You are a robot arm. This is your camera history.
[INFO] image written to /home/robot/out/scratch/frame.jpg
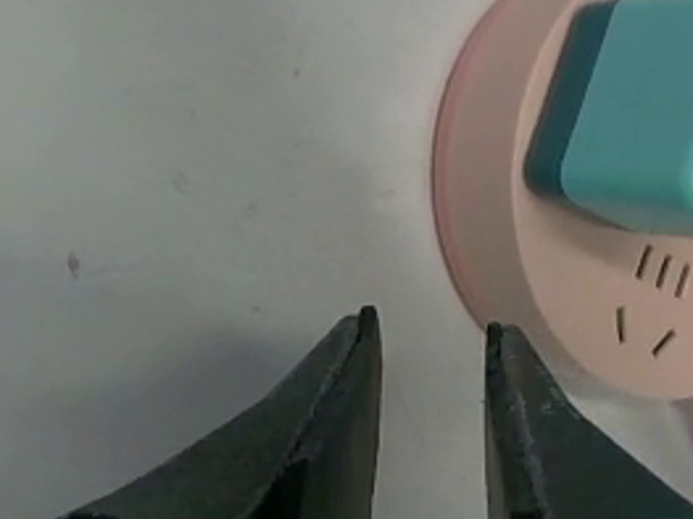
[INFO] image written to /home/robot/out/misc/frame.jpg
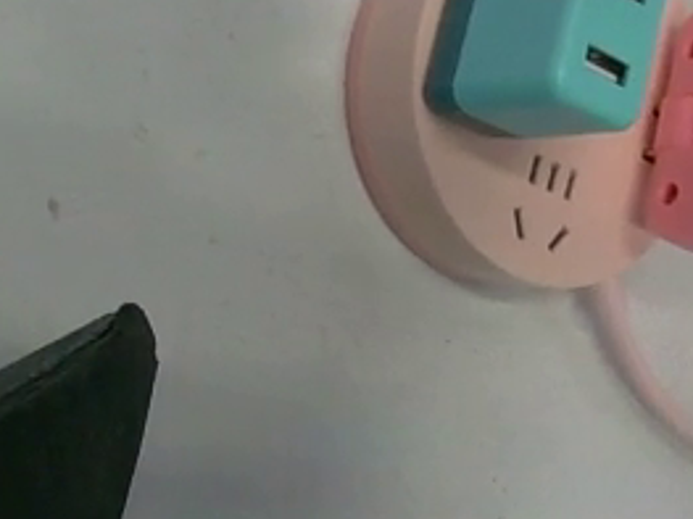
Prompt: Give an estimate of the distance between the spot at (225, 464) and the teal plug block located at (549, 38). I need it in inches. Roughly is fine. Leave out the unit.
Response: 5

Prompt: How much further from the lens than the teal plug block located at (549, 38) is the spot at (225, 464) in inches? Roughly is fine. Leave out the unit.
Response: 2

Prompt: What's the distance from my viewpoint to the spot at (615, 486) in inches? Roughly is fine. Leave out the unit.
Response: 12

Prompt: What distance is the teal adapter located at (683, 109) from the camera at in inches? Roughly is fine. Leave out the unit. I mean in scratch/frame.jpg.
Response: 6

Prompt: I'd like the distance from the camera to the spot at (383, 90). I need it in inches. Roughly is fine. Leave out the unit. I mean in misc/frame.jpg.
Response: 10

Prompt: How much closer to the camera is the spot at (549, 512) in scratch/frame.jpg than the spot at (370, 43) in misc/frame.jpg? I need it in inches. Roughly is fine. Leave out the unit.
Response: 7

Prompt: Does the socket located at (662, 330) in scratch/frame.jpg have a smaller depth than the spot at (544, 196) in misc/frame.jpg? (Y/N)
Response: Y.

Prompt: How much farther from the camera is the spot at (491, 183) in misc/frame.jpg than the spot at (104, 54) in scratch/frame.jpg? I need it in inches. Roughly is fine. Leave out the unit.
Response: 2

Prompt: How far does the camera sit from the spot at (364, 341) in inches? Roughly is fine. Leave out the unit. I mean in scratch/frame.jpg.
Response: 5

